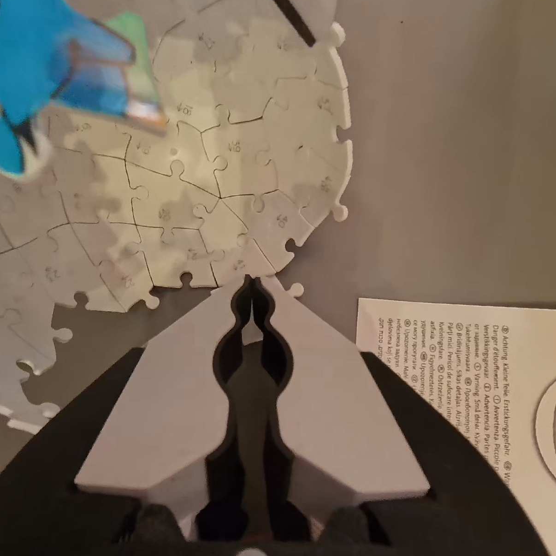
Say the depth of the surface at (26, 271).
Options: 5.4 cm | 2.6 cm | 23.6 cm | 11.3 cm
11.3 cm
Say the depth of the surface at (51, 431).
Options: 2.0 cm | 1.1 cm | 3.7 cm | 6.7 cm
6.7 cm
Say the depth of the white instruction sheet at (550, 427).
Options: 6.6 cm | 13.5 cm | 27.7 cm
13.5 cm
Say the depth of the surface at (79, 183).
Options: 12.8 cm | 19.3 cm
12.8 cm
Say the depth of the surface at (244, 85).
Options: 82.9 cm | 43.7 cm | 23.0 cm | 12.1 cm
12.1 cm
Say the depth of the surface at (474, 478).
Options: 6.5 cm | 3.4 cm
6.5 cm
